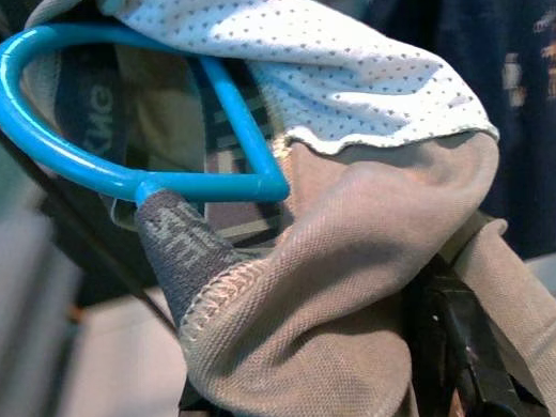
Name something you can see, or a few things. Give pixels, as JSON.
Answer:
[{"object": "blue plastic hanger", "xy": [210, 186]}]

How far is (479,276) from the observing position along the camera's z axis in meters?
0.10

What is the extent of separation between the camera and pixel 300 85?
0.12 meters

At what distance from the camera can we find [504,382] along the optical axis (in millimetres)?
60

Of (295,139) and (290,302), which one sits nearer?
(290,302)

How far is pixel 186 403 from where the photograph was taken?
6.4cm

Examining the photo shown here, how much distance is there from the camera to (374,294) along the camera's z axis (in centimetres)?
7.0

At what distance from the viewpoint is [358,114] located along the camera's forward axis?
0.12 meters

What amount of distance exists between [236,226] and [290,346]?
52mm

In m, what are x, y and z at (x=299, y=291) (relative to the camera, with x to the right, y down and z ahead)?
(0.003, 0.012, 0.063)

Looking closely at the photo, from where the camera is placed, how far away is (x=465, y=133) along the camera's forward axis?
10.7cm

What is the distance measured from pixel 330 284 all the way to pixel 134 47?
111 millimetres

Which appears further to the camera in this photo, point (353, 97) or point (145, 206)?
point (353, 97)

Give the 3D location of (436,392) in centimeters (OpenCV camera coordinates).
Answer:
(2.7, 3.1, 7.1)

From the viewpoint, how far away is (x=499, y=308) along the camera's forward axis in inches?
3.58

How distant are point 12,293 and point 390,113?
37.73 inches

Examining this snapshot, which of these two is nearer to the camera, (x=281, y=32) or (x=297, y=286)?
(x=297, y=286)

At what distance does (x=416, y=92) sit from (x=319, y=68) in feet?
0.09
